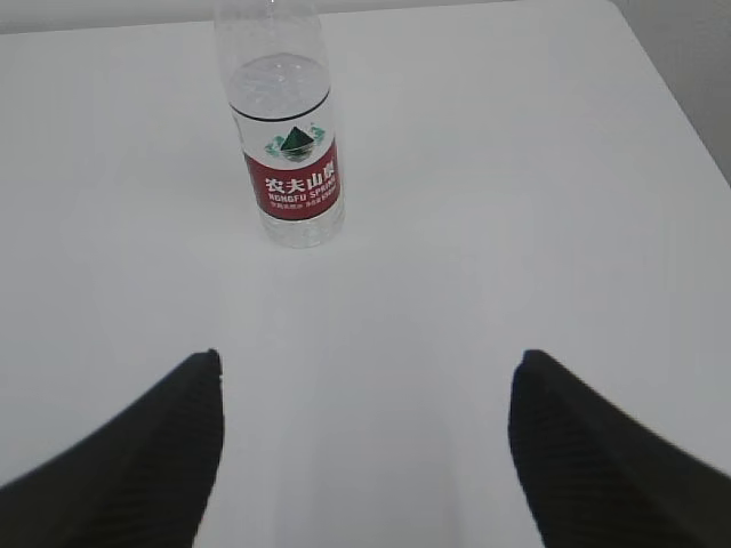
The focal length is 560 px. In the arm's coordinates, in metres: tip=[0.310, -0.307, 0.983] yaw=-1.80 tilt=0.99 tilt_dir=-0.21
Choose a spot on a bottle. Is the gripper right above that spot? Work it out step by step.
Bottle: pixel (272, 57)
Where the gripper would land: (368, 512)
Error right in the picture ≈ -0.048 m
Error up in the picture ≈ 0.211 m
Picture right, in the arm's axes = (cos(yaw), sin(yaw)) = (cos(-1.80), sin(-1.80)) = (-0.227, -0.974)
Picture up, in the arm's axes = (-sin(yaw), cos(yaw)) = (0.974, -0.227)
Move = error right * picture right + error up * picture up = -0.048 * (-0.227, -0.974) + 0.211 * (0.974, -0.227) = (0.216, -0.001) m
Target = tip + move = (0.310, -0.307) + (0.216, -0.001) = (0.526, -0.308) m
Distance to move = sqrt(0.216^2 + (-0.001)^2) = 0.216 m
Lined up (within 0.02 m)? 0.216 >= 0.02, so no
